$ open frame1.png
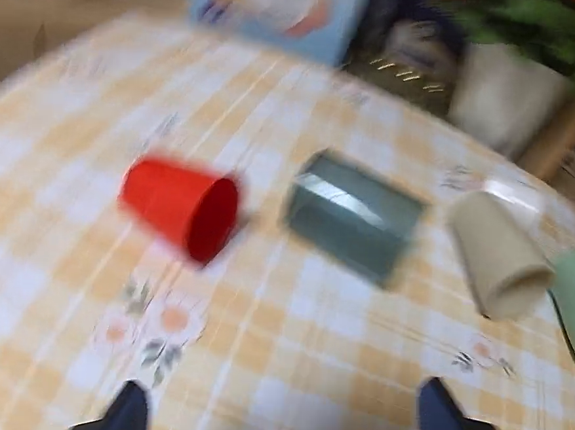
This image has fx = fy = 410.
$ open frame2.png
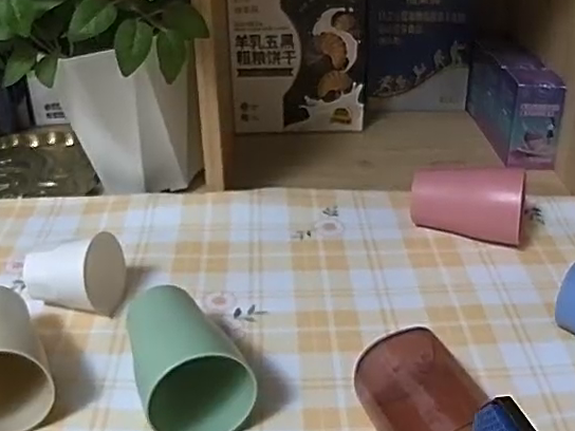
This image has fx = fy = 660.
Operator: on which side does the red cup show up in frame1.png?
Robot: left
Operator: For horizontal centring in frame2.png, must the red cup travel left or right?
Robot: left
